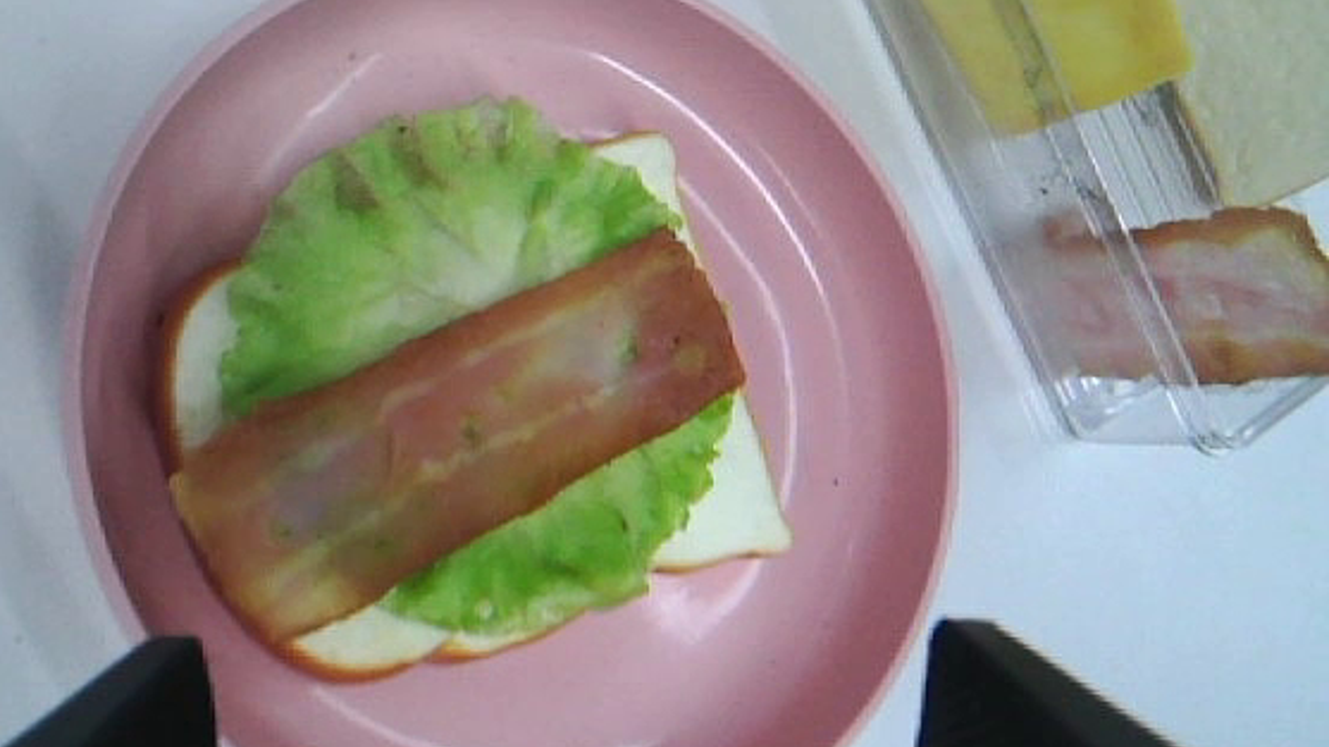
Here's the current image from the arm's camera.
Scanning this photo from top to bottom, which of the lettuce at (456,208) or the sandwich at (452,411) do you reach last? the sandwich
Dragging the sandwich to the right in the image: away from the centre or toward the centre? toward the centre
